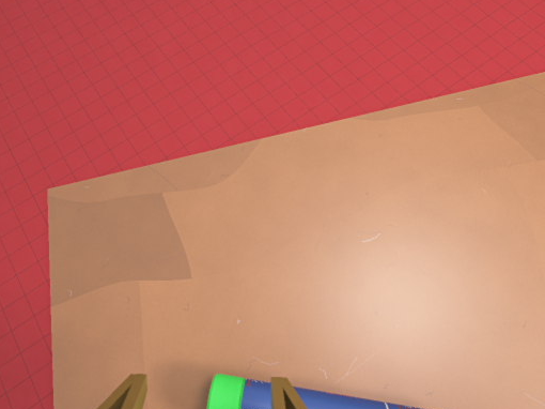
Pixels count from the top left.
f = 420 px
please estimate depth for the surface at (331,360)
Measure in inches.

7.2 inches

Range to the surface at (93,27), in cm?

25.0 centimeters

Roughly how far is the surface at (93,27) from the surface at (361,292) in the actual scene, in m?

0.222 meters

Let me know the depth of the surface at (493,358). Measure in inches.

7.3 inches

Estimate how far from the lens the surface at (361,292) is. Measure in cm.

19.3 centimeters

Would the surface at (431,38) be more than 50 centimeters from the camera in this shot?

no

